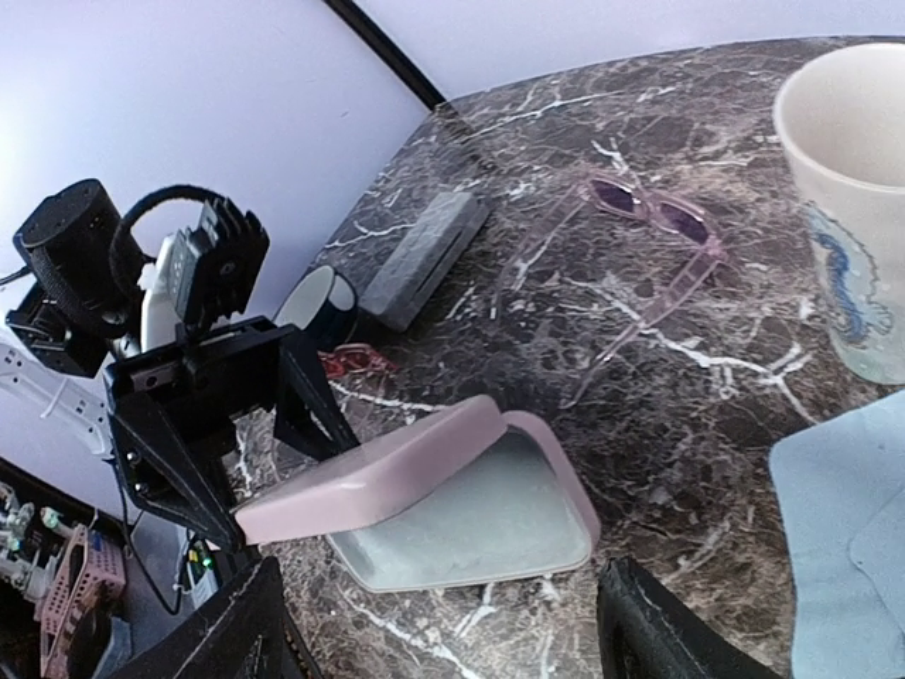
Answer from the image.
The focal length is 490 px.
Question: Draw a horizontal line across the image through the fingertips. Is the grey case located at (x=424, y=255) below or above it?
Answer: above

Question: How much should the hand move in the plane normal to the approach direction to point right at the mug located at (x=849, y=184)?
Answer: right 12.4 cm, then up 8.5 cm

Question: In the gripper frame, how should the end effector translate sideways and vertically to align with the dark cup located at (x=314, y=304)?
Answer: left 13.5 cm, then down 9.5 cm

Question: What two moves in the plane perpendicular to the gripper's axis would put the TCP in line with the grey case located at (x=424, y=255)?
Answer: left 1.6 cm, then down 3.9 cm

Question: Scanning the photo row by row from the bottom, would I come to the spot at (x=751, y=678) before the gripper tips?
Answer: yes

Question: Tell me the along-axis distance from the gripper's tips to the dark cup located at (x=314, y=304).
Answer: 40.9 cm

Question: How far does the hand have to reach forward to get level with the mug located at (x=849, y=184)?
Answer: 5.4 cm

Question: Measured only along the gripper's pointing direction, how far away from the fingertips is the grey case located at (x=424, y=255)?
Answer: 39.6 cm

